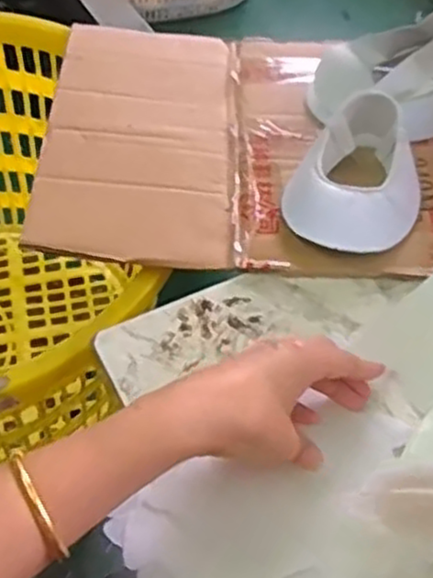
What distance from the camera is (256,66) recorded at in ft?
2.415

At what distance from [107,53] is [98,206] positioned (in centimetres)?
20.4

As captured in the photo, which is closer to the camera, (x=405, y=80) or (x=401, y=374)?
(x=401, y=374)

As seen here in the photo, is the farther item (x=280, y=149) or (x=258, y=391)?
(x=280, y=149)

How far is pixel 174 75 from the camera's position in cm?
71.4

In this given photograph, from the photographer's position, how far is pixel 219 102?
70.3 centimetres

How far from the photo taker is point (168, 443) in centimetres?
37.3

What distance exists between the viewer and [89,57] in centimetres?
70.5

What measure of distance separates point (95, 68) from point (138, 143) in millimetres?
99

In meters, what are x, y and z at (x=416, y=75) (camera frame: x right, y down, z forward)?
(0.179, -0.191, 0.644)

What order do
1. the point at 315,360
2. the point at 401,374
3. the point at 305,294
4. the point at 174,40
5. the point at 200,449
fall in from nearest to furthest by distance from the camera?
1. the point at 200,449
2. the point at 315,360
3. the point at 401,374
4. the point at 305,294
5. the point at 174,40

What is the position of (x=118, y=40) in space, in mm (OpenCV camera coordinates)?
(-98, -250, 735)

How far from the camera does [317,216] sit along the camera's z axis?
23.00 inches

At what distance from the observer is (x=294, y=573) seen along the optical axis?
41.9 centimetres

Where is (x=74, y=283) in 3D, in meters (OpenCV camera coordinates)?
(-0.179, -0.008, 0.931)

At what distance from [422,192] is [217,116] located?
205mm

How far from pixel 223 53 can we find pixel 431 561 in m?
0.534

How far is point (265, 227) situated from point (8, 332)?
42.1cm

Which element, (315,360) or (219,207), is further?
(219,207)

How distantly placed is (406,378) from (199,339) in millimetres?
150

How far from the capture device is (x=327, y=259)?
579mm

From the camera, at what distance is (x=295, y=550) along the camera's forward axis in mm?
427

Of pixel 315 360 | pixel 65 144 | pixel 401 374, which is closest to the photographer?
pixel 315 360
